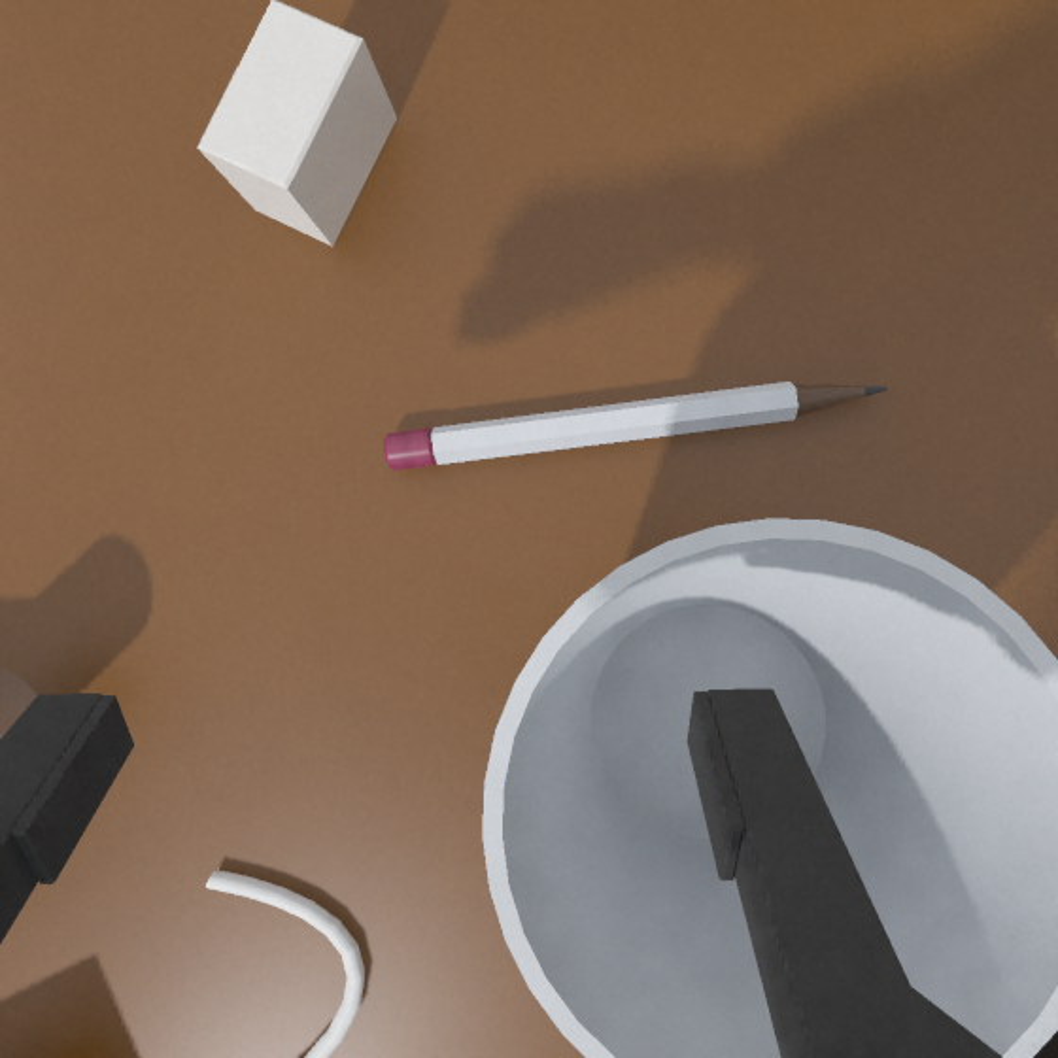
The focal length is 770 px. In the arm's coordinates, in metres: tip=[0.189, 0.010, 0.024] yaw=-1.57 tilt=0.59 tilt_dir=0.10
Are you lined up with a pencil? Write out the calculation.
Pencil: pixel (614, 424)
Going straight down, the gripper lands at: (489, 648)
Gap right in the image ≈ 0.033 m
Gap up in the image ≈ 0.056 m
Image right, in the arm's axes = (cos(yaw), sin(yaw)) = (cos(-1.57), sin(-1.57)) = (0.001, -1.000)
Image up, in the arm's axes = (-sin(yaw), cos(yaw)) = (1.000, 0.001)
Move = gap right · image right + gap up · image up = 0.033 · (0.001, -1.000) + 0.056 · (1.000, 0.001) = (0.056, -0.033) m
New position = tip + move = (0.189, 0.010) + (0.056, -0.033) = (0.245, -0.023) m
Distance to move = √(0.056² + (-0.033)²) = 0.065 m
Lined up (within 0.02 m)? 0.065 ≥ 0.02, so no
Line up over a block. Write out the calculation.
Block: pixel (301, 121)
Going straight down, the gripper lands at: (489, 648)
Gap right in the image ≈ -0.038 m
Gap up in the image ≈ 0.123 m
Image right, in the arm's axes = (cos(yaw), sin(yaw)) = (cos(-1.57), sin(-1.57)) = (0.001, -1.000)
Image up, in the arm's axes = (-sin(yaw), cos(yaw)) = (1.000, 0.001)
Move = gap right · image right + gap up · image up = -0.038 · (0.001, -1.000) + 0.123 · (1.000, 0.001) = (0.123, 0.038) m
New position = tip + move = (0.189, 0.010) + (0.123, 0.038) = (0.312, 0.048) m
Distance to move = √(0.123² + 0.038²) = 0.129 m
Already lined up (within 0.02 m)? 0.129 ≥ 0.02, so no
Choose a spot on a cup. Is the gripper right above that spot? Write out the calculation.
Cup: pixel (879, 733)
Going straight down, the gripper lands at: (489, 648)
Gap right in the image ≈ 0.087 m
Gap up in the image ≈ -0.015 m
Image right, in the arm's axes = (cos(yaw), sin(yaw)) = (cos(-1.57), sin(-1.57)) = (0.001, -1.000)
Image up, in the arm's axes = (-sin(yaw), cos(yaw)) = (1.000, 0.001)
Move = gap right · image right + gap up · image up = 0.087 · (0.001, -1.000) + (-0.015) · (1.000, 0.001) = (-0.015, -0.087) m
New position = tip + move = (0.189, 0.010) + (-0.015, -0.087) = (0.174, -0.077) m
Distance to move = √((-0.015)² + (-0.087)²) = 0.088 m
Lined up (within 0.02 m)? 0.088 ≥ 0.02, so no
